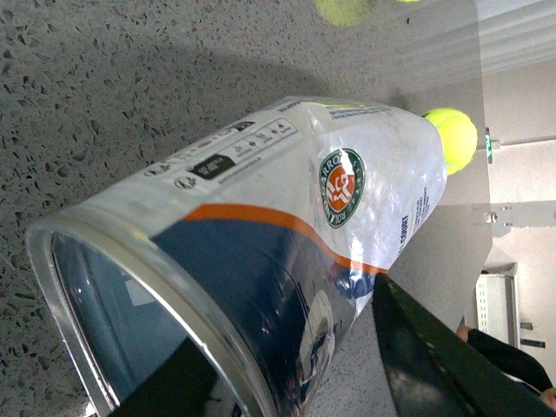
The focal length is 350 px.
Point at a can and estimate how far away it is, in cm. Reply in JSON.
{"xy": [306, 193], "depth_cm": 10.0}
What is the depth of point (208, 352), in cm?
6.1
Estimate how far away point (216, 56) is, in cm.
15.2
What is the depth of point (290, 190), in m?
0.093
